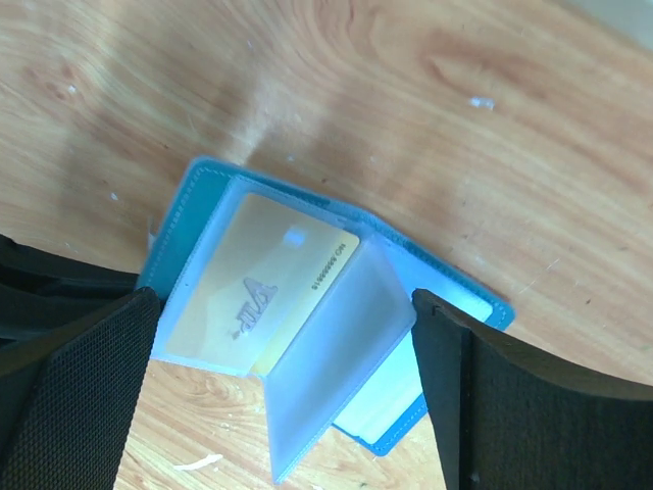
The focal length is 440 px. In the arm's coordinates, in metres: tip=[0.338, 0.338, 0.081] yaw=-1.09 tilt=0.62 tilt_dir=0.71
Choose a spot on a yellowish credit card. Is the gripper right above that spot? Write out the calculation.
Yellowish credit card: at (266, 286)
Where the gripper would land: (299, 268)
Error right in the picture ≈ -0.014 m
Error up in the picture ≈ -0.009 m
Picture right, in the arm's axes = (cos(yaw), sin(yaw)) = (cos(-1.09), sin(-1.09)) = (0.462, -0.887)
Picture up, in the arm's axes = (-sin(yaw), cos(yaw)) = (0.887, 0.462)
Move = error right × picture right + error up × picture up = -0.014 × (0.462, -0.887) + (-0.009) × (0.887, 0.462) = (-0.014, 0.008) m
Target = tip + move = (0.338, 0.338) + (-0.014, 0.008) = (0.324, 0.346) m
Length of the move = √((-0.014)² + 0.008²) = 0.016 m
Lined up (within 0.02 m)? 0.016 < 0.02, so yes
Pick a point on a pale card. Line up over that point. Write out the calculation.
Pale card: at (384, 403)
Where the gripper would land: (299, 268)
Error right in the picture ≈ 0.038 m
Error up in the picture ≈ -0.076 m
Picture right, in the arm's axes = (cos(yaw), sin(yaw)) = (cos(-1.09), sin(-1.09)) = (0.462, -0.887)
Picture up, in the arm's axes = (-sin(yaw), cos(yaw)) = (0.887, 0.462)
Move = error right × picture right + error up × picture up = 0.038 × (0.462, -0.887) + (-0.076) × (0.887, 0.462) = (-0.050, -0.069) m
Target = tip + move = (0.338, 0.338) + (-0.050, -0.069) = (0.288, 0.269) m
Length of the move = √((-0.050)² + (-0.069)²) = 0.085 m
Lined up already (within 0.02 m)? 0.085 ≥ 0.02, so no
